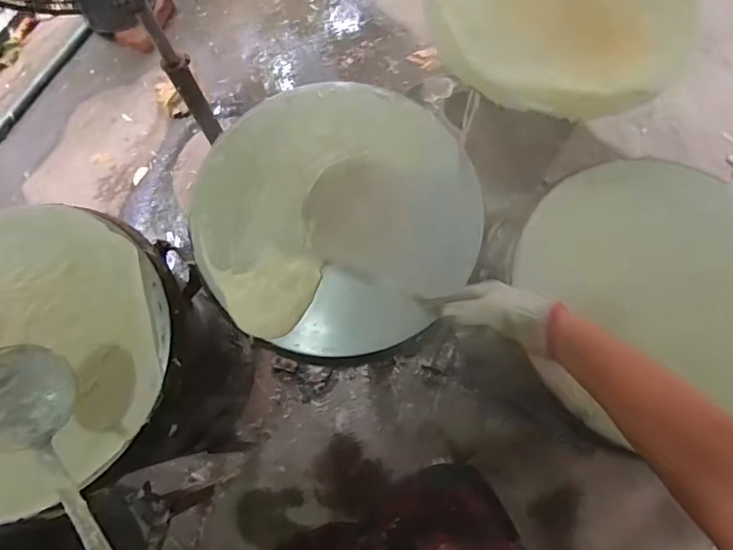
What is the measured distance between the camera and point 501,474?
132.0 centimetres

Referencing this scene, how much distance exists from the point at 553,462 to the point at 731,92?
1411 mm

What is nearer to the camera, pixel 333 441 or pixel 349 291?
pixel 349 291

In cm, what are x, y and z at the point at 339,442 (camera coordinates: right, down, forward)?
(-7.5, 47.0, 132.3)

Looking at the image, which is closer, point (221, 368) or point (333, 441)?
point (221, 368)

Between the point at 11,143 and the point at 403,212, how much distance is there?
5.535 ft

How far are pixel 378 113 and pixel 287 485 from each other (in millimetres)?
1011

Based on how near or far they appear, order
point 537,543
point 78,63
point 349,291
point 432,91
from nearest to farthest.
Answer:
point 349,291, point 432,91, point 537,543, point 78,63

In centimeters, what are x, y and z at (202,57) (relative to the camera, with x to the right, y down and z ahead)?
(-59.7, -79.0, 171.1)

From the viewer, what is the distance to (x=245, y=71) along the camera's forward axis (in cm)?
169.1

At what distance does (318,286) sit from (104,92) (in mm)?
1513

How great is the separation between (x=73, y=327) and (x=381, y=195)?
0.44 m

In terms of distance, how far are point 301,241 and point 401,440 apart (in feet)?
2.94

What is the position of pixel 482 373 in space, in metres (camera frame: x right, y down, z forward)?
(0.276, 0.234, 1.119)

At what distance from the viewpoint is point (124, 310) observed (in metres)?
0.62

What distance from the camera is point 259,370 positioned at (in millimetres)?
1388

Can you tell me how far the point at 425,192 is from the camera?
639mm

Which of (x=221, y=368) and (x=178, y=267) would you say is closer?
(x=178, y=267)

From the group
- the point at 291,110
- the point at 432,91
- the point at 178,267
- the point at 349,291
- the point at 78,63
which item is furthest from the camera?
the point at 78,63

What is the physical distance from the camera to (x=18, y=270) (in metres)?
0.64

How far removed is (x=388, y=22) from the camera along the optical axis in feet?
5.83

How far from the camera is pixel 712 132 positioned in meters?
1.66

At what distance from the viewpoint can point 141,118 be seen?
1.65 m
